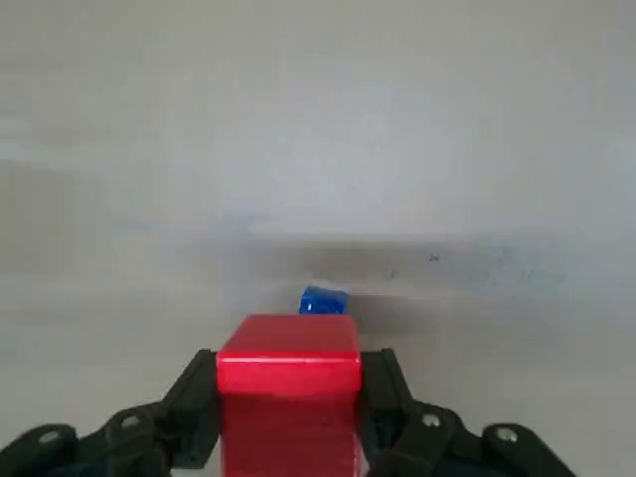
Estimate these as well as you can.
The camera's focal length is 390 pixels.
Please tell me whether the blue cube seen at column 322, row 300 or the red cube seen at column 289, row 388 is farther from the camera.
the blue cube
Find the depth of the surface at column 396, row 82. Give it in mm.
287 mm
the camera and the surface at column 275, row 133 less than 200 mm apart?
no
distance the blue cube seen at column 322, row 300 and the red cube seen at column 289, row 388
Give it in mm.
146 mm
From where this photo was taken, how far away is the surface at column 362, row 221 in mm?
295 mm
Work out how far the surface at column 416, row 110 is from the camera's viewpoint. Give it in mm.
287 mm
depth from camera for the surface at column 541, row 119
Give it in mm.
282 mm
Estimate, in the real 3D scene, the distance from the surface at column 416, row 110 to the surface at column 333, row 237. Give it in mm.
114 mm
